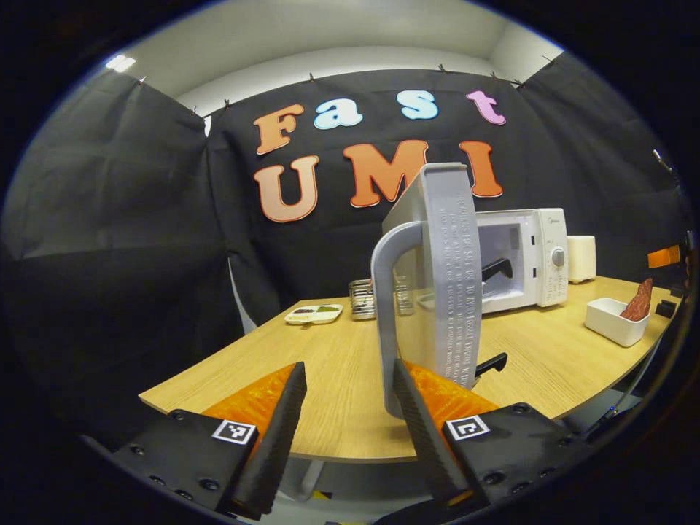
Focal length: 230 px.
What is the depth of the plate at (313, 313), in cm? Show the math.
Physical span ≈ 17.2 cm
Edges: (284, 317), (341, 313)
Span in the image = √((341 − 284)² + (317 − 313)²) = 57 px
Depth = focal length × physical span ÷ span in the image = 230 × 17.2 ÷ 57 = 69.4 cm
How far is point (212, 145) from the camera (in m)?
1.01
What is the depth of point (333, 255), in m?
1.01
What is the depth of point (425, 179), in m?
0.12
